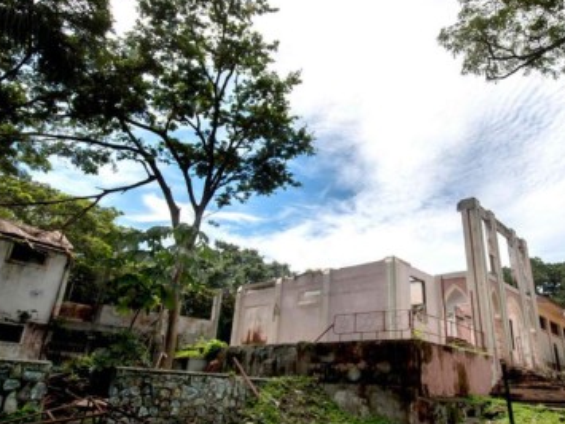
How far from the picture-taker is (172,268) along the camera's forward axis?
11.6 metres

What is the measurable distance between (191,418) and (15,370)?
11.5 feet

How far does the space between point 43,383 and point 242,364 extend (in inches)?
331

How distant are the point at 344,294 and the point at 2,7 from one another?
49.9ft

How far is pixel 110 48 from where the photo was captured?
13271 mm

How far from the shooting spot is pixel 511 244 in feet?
64.1

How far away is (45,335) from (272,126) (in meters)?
13.1

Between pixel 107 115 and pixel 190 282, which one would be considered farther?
pixel 107 115

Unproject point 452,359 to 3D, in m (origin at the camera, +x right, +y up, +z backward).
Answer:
(5.13, -4.37, -11.49)

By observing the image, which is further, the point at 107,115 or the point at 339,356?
the point at 107,115

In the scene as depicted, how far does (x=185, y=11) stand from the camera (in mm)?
14184

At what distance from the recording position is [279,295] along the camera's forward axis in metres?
21.3

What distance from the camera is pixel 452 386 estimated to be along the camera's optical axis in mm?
11177

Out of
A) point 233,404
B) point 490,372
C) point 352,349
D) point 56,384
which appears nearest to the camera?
point 56,384

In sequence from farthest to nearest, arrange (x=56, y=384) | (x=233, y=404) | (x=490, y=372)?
(x=490, y=372)
(x=233, y=404)
(x=56, y=384)

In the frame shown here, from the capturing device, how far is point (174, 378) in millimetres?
8390

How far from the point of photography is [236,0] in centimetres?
1434

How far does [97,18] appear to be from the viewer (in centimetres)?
1154

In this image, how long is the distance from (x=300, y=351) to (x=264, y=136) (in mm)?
7781

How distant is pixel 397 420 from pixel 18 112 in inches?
571

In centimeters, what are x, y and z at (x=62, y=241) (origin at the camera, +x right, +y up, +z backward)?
(-995, -131, -1968)

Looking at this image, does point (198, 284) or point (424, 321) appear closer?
point (198, 284)

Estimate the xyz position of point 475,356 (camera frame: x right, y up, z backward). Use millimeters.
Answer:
(6531, -4822, -12872)
